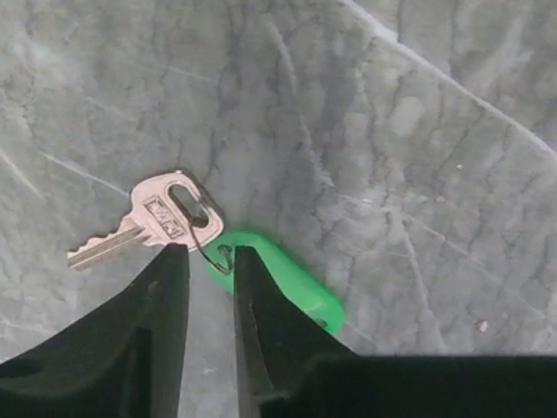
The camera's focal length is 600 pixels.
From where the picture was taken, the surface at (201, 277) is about 177 mm away.
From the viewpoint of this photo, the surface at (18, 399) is 42 mm away.
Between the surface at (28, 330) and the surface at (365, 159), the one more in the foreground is the surface at (365, 159).
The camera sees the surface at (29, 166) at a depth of 159 mm.
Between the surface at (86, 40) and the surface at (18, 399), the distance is 111 mm.
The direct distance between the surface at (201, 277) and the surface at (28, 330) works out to 71 mm.
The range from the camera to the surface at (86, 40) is 136 mm.
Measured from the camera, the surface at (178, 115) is 146 mm away.
